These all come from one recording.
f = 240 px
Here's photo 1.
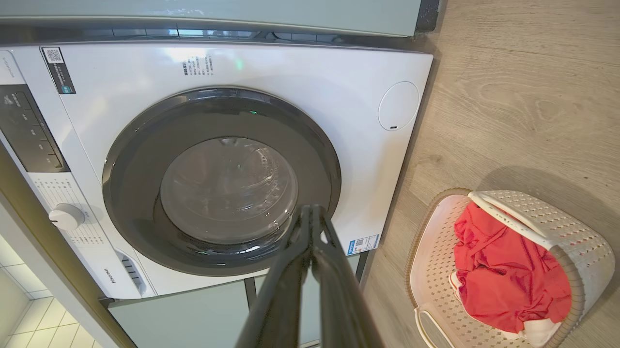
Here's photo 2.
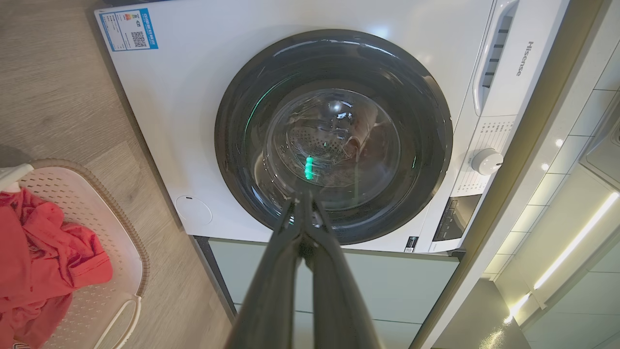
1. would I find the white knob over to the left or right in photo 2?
right
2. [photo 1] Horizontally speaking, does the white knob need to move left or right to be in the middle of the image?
right
